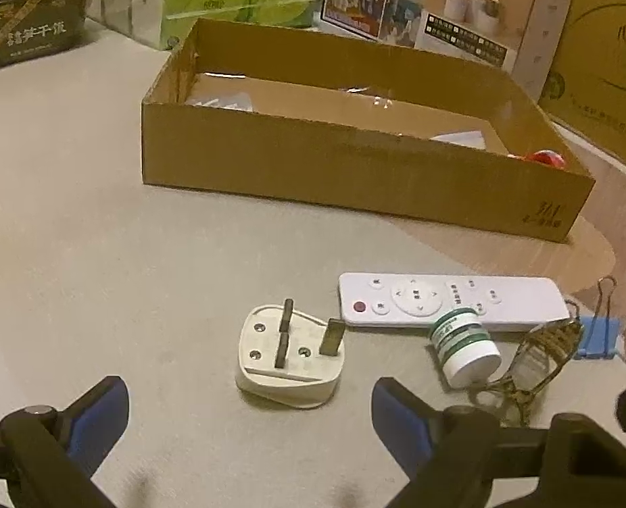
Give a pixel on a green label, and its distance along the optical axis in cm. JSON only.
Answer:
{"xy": [464, 344], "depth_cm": 24.9}

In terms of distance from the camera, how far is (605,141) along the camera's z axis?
0.569 m

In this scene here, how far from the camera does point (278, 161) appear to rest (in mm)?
332

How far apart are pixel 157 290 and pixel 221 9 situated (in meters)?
0.438

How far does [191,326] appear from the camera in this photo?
10.17 inches

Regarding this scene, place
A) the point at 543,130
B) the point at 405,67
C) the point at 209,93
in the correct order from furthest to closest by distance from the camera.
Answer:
1. the point at 405,67
2. the point at 209,93
3. the point at 543,130

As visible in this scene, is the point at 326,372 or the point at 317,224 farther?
the point at 317,224

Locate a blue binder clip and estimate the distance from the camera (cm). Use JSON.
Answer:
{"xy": [597, 339], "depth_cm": 29.3}

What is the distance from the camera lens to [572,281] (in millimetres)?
353

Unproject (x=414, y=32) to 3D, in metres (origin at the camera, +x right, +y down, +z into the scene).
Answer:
(0.148, -0.308, 0.651)

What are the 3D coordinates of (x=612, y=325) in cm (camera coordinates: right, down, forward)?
(20.5, 4.7, 29.6)

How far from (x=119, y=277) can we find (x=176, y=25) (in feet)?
1.273

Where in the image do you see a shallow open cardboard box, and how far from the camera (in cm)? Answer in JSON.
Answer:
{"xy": [358, 171], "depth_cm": 33.9}

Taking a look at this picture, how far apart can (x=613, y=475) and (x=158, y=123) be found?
0.310 m

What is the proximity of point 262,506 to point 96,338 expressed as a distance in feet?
0.396

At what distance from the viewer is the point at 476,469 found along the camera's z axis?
7.8 centimetres

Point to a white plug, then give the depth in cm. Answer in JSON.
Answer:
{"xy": [288, 356], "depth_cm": 23.2}

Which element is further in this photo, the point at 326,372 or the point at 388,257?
the point at 388,257

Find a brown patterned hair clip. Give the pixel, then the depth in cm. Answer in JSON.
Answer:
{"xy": [531, 359], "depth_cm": 23.9}

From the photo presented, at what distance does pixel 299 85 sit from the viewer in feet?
1.681

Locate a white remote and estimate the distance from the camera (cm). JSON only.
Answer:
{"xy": [451, 302], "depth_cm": 28.8}

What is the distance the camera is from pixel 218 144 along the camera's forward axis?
12.69 inches

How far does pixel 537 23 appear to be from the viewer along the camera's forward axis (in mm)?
479
